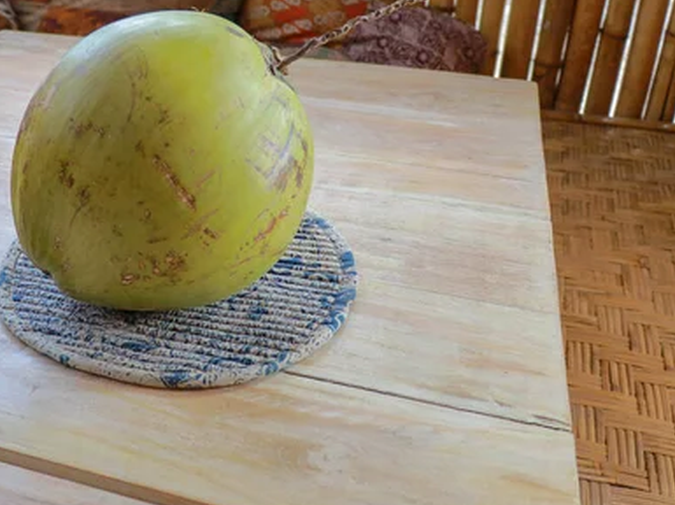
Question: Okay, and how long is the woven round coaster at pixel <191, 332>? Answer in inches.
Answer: 8.5 inches.

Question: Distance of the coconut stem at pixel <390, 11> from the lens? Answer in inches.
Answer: 31.5 inches.

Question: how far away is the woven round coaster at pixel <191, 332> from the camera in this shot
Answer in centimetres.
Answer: 81.2 centimetres.

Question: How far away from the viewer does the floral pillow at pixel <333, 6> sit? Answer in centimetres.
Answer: 193.7 centimetres.

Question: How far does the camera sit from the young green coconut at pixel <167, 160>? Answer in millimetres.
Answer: 736 millimetres.

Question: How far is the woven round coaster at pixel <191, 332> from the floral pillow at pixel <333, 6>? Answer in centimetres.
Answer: 119.9 centimetres.

